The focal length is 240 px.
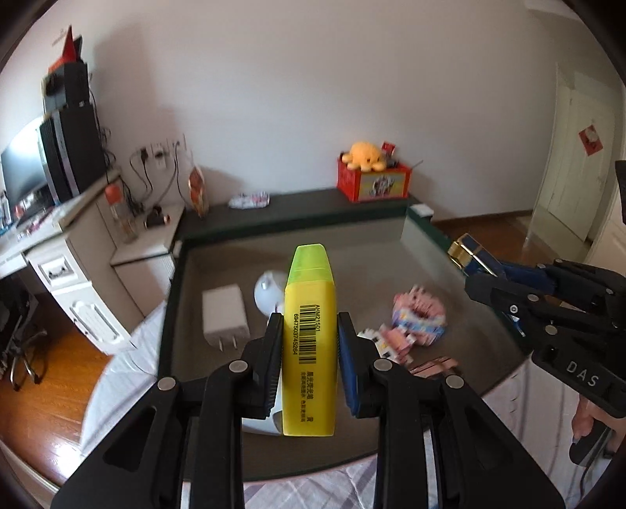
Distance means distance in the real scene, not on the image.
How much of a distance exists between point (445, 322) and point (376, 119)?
1.179m

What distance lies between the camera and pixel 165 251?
79.0cm

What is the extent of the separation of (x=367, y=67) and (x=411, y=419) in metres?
1.307

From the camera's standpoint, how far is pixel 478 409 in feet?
0.158

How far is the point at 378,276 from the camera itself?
0.880 feet

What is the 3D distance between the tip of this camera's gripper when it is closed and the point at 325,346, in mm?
33

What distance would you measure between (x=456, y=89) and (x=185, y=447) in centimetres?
174.5

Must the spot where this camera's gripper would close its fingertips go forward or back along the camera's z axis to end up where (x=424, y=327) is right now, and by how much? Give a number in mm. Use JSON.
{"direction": "forward", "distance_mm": 54}

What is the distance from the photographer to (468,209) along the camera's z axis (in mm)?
1628

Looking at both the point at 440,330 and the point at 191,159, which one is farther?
the point at 191,159

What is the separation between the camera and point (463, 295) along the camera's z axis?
0.688 feet

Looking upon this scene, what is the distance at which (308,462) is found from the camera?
0.120 m

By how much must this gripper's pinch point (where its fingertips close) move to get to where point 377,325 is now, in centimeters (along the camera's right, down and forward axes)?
(6.7, 2.9, 8.5)

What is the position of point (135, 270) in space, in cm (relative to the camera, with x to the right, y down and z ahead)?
(-69.0, 5.0, 79.3)

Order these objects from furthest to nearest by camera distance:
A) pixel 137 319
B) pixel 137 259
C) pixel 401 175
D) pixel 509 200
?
pixel 509 200 → pixel 401 175 → pixel 137 319 → pixel 137 259

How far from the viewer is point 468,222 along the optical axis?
1737 millimetres

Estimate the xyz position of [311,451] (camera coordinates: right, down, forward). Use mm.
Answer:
(3, 134, 127)

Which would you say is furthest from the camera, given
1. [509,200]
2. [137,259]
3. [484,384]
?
[509,200]

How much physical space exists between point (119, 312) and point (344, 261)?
971 mm

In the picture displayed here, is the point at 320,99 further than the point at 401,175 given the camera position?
No

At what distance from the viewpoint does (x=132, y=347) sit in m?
0.189

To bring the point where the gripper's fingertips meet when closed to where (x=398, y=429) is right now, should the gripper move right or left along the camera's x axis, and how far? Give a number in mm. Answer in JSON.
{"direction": "right", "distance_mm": 24}

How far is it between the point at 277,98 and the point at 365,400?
1.139 m

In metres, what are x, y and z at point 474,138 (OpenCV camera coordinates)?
(1.172, -0.835, 1.238)

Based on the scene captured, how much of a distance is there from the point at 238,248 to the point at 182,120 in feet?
3.144

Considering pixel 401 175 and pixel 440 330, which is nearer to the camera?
pixel 440 330

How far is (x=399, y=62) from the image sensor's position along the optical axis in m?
0.877
